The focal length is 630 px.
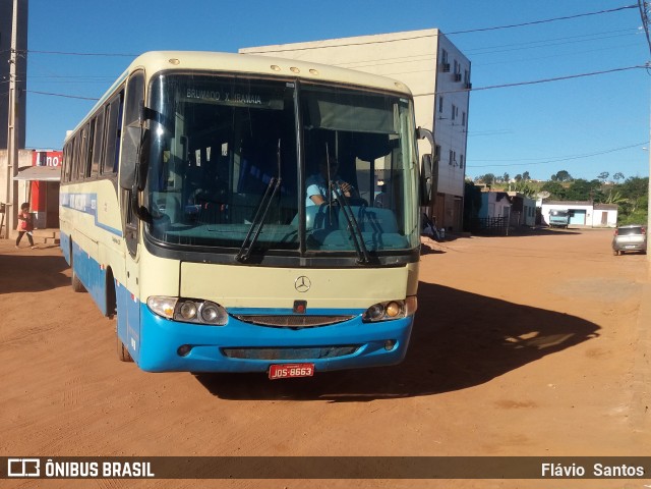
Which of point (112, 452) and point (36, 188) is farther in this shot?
point (36, 188)

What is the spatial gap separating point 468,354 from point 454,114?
37.8 meters

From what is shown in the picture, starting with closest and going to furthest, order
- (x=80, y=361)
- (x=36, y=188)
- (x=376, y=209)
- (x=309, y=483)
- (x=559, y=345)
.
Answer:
(x=309, y=483), (x=376, y=209), (x=80, y=361), (x=559, y=345), (x=36, y=188)

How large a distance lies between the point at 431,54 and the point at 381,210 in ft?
114

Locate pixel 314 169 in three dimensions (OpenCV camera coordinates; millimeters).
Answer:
(-94, -655, 5535)

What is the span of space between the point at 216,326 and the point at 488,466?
2.43 meters

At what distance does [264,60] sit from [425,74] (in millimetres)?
34662

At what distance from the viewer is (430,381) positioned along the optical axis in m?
7.23

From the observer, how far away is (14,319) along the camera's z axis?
981cm

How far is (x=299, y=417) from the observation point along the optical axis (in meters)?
5.83

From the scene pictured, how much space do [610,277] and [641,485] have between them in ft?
52.6

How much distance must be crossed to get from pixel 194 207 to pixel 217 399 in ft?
6.89

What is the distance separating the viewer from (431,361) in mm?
8188

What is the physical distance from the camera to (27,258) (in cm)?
1806

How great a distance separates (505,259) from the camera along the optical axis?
26234 mm

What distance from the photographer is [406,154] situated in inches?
238

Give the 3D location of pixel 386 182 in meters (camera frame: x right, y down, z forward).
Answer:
(0.57, -0.58, 5.98)

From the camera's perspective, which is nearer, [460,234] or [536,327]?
[536,327]

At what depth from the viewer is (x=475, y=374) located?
25.1 ft

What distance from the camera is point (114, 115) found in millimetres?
7324

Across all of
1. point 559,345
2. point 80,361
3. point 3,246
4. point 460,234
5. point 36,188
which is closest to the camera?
point 80,361

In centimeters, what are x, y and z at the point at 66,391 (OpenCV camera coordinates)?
(-262, 148, 639)

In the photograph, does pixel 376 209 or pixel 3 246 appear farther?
pixel 3 246
